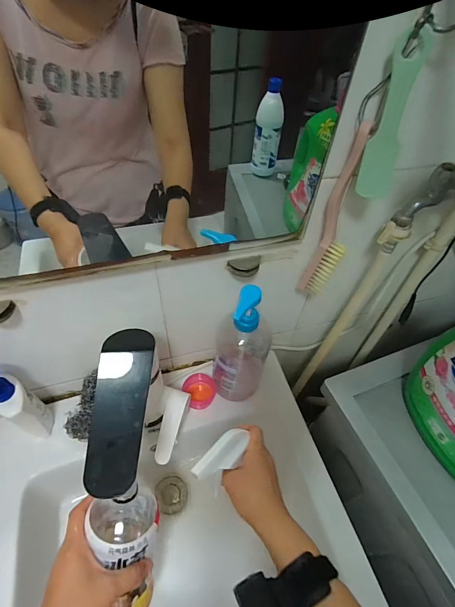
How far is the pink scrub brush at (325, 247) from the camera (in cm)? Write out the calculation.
Edge pixels: (373, 123), (311, 295)
Real size across the line of sight ≈ 23.0 cm
Apparent size = √((373 - 311)² + (295 - 123)²) = 183 px
Focal length ≈ 320 px
Depth = focal length · real size / apparent size = 320 · 23.0 / 183 = 40.2 cm
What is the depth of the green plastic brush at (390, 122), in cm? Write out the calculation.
Edge pixels: (422, 29), (370, 199)
Real size across the line of sight ≈ 17.6 cm
Apparent size = √((422 - 370)² + (199 - 29)²) = 178 px
Depth = focal length · real size / apparent size = 320 · 17.6 / 178 = 31.6 cm
